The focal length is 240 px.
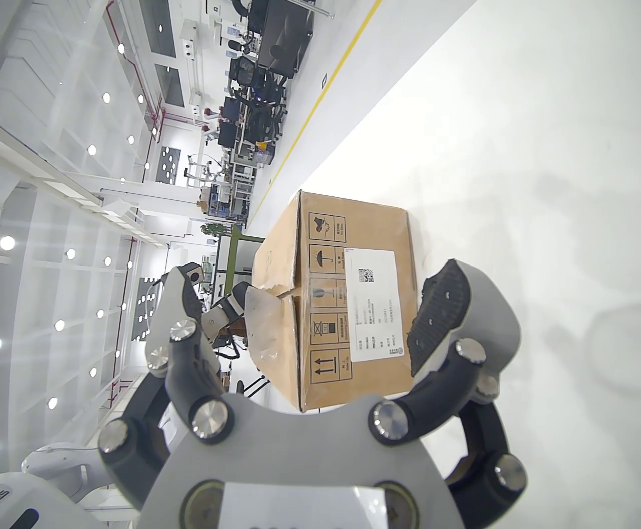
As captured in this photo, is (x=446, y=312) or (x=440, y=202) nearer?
(x=446, y=312)

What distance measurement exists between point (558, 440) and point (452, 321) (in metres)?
0.209

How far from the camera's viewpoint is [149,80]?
18.215ft

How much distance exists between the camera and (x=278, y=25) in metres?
2.901

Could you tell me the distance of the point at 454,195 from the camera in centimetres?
27.0

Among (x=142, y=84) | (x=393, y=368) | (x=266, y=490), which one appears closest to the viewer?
(x=266, y=490)

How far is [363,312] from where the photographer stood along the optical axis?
0.918 ft

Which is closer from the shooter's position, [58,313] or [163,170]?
[58,313]

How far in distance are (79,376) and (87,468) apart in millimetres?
6592

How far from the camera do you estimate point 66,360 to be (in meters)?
4.299

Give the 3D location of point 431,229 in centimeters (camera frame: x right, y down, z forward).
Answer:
(14.6, -3.2, 29.6)

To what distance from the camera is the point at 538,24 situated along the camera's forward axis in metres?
0.189

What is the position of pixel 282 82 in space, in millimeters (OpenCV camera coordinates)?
(-533, -2709, 3628)

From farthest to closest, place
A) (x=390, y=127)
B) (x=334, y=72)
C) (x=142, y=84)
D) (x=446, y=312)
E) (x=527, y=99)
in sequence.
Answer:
(x=142, y=84) > (x=334, y=72) > (x=390, y=127) > (x=527, y=99) > (x=446, y=312)

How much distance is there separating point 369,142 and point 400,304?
1.040 feet

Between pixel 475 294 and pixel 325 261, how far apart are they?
7.94 inches

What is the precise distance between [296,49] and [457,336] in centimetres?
420.3

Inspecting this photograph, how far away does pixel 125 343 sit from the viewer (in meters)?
5.707

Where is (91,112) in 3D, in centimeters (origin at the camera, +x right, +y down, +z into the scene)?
(-461.2, -290.7, 443.9)

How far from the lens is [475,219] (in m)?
0.244

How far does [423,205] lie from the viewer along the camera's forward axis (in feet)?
1.019

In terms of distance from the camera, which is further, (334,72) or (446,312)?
(334,72)

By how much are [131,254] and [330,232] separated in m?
7.756
